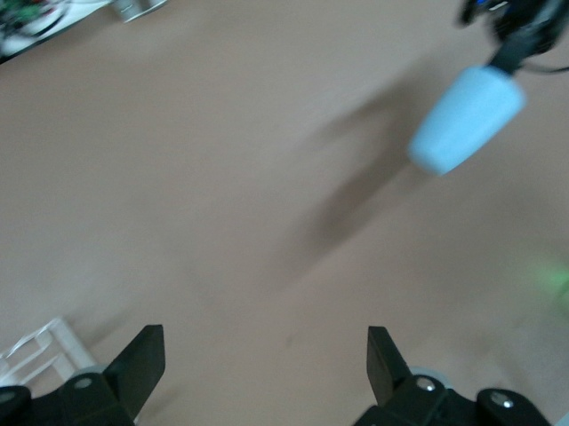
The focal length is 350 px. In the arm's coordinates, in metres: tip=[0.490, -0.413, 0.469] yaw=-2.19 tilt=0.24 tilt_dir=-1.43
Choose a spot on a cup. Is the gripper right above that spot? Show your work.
Cup: pixel (467, 120)
Spot straight below the gripper: (238, 270)
Gap right in the image ≈ 0.268 m
Gap up in the image ≈ 0.191 m
Image right, in the arm's axes = (cos(yaw), sin(yaw)) = (cos(-2.19), sin(-2.19)) = (-0.580, -0.814)
Image up, in the arm's axes = (-sin(yaw), cos(yaw)) = (0.814, -0.580)
Move = gap right × image right + gap up × image up = 0.268 × (-0.580, -0.814) + 0.191 × (0.814, -0.580) = (0.000, -0.329) m
Goal = tip + move = (0.490, -0.413) + (0.000, -0.329) = (0.490, -0.742) m
Length of the move = √(0.000² + (-0.329)²) = 0.329 m
Lined up (within 0.02 m)? 0.329 ≥ 0.02, so no
